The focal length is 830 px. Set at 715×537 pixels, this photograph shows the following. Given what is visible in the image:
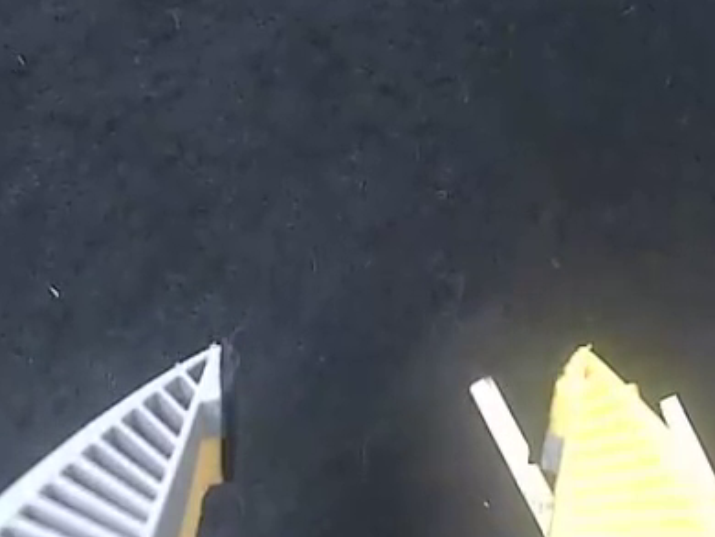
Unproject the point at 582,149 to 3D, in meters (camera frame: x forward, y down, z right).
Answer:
(0.216, -0.031, 0.057)

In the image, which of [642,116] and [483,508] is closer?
[483,508]

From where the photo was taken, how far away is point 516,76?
221 millimetres

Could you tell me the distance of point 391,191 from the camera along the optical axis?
20.3 centimetres

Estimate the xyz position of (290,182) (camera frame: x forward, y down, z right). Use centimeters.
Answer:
(20.0, -2.1, -1.6)

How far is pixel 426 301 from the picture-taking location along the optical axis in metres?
0.194

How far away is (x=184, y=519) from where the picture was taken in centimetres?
10.4

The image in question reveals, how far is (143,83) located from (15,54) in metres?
0.032

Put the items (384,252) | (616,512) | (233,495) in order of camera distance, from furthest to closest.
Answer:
(384,252) → (233,495) → (616,512)

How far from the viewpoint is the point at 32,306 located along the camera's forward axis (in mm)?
180

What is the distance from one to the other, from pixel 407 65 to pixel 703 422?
0.112 metres

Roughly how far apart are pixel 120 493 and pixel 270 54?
0.142 m

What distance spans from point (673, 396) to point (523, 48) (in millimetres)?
97

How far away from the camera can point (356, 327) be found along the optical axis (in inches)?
7.44

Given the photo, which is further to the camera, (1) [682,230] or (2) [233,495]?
(1) [682,230]

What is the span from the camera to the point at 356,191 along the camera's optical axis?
0.202m

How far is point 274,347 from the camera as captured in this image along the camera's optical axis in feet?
0.605

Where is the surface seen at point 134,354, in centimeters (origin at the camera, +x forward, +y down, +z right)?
(17.9, 1.9, -4.8)

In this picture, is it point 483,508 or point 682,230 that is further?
point 682,230

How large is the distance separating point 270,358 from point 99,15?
100 mm

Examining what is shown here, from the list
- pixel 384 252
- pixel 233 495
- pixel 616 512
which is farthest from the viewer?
pixel 384 252

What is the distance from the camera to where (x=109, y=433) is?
107 mm

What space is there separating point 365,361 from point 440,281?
0.027 m
